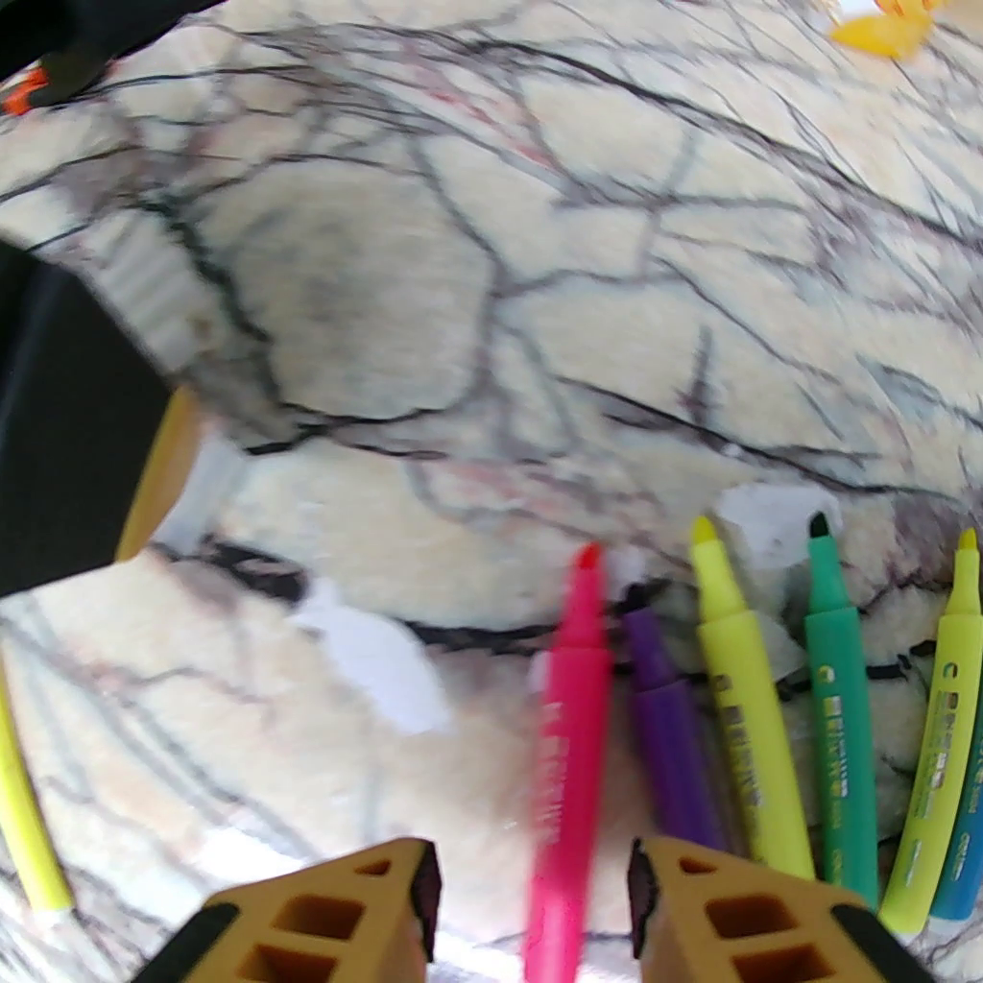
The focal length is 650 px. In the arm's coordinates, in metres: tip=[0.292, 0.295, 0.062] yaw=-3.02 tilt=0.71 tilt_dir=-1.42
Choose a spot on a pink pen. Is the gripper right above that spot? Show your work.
Pink pen: at (571, 725)
Going straight down, the gripper lands at: (554, 760)
Gap right in the image ≈ 0.004 m
Gap up in the image ≈ 0.009 m
Image right, in the arm's axes = (cos(yaw), sin(yaw)) = (cos(-3.02), sin(-3.02)) = (-0.993, -0.121)
Image up, in the arm's axes = (-sin(yaw), cos(yaw)) = (0.121, -0.993)
Move = gap right * image right + gap up * image up = 0.004 * (-0.993, -0.121) + 0.009 * (0.121, -0.993) = (-0.003, -0.009) m
Target = tip + move = (0.292, 0.295) + (-0.003, -0.009) = (0.289, 0.286) m
Length of the move = sqrt((-0.003)^2 + (-0.009)^2) = 0.009 m
Lined up (within 0.02 m)? 0.009 < 0.02, so yes
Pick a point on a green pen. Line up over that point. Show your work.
Green pen: at (831, 626)
Going straight down, the gripper lands at: (554, 760)
Gap right in the image ≈ 0.070 m
Gap up in the image ≈ 0.029 m
Image right, in the arm's axes = (cos(yaw), sin(yaw)) = (cos(-3.02), sin(-3.02)) = (-0.993, -0.121)
Image up, in the arm's axes = (-sin(yaw), cos(yaw)) = (0.121, -0.993)
Move = gap right * image right + gap up * image up = 0.070 * (-0.993, -0.121) + 0.029 * (0.121, -0.993) = (-0.066, -0.037) m
Target = tip + move = (0.292, 0.295) + (-0.066, -0.037) = (0.226, 0.258) m
Length of the move = sqrt((-0.066)^2 + (-0.037)^2) = 0.076 m
Lined up before the move (within 0.02 m)? 0.076 >= 0.02, so no
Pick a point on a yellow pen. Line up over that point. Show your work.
Yellow pen: at (733, 646)
Going straight down, the gripper lands at: (554, 760)
Gap right in the image ≈ 0.043 m
Gap up in the image ≈ 0.025 m
Image right, in the arm's axes = (cos(yaw), sin(yaw)) = (cos(-3.02), sin(-3.02)) = (-0.993, -0.121)
Image up, in the arm's axes = (-sin(yaw), cos(yaw)) = (0.121, -0.993)
Move = gap right * image right + gap up * image up = 0.043 * (-0.993, -0.121) + 0.025 * (0.121, -0.993) = (-0.040, -0.030) m
Target = tip + move = (0.292, 0.295) + (-0.040, -0.030) = (0.252, 0.265) m
Length of the move = sqrt((-0.040)^2 + (-0.030)^2) = 0.050 m
Lined up before the move (within 0.02 m)? 0.050 >= 0.02, so no
